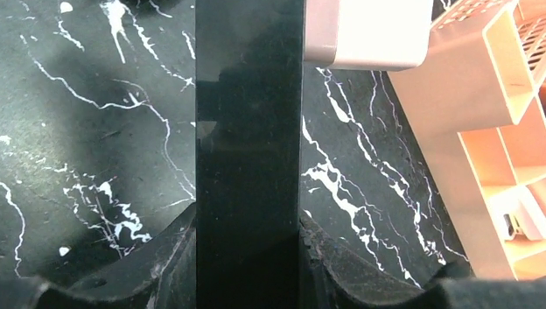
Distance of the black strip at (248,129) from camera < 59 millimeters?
Nope
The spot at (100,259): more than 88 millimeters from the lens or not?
Yep
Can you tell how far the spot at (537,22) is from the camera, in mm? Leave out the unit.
514
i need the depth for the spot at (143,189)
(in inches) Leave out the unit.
8.3
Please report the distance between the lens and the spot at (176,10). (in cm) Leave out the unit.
23.5
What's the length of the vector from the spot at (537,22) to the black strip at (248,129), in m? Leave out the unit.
0.563
